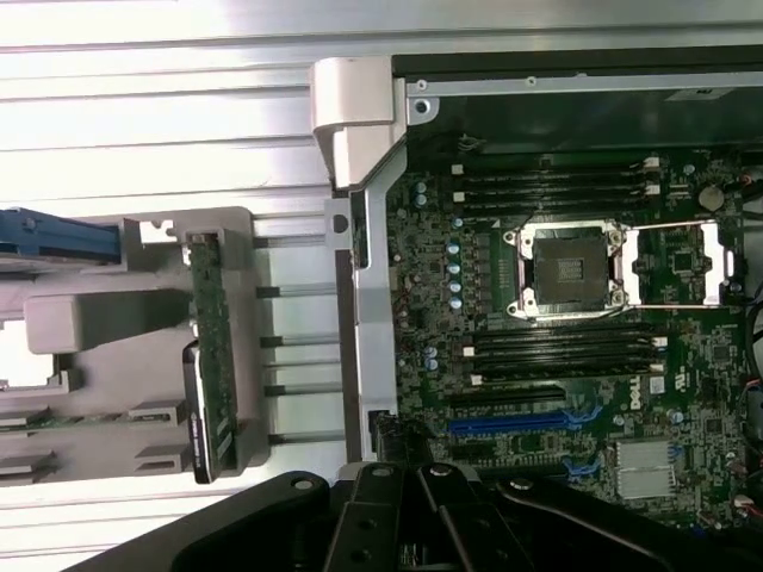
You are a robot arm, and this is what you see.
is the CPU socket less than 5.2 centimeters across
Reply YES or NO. NO
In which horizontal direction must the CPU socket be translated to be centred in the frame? left
